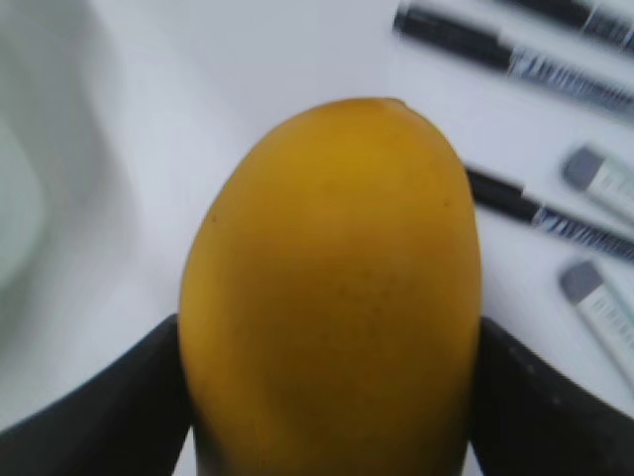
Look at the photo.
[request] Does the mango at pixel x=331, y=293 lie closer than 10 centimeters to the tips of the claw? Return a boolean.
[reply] True
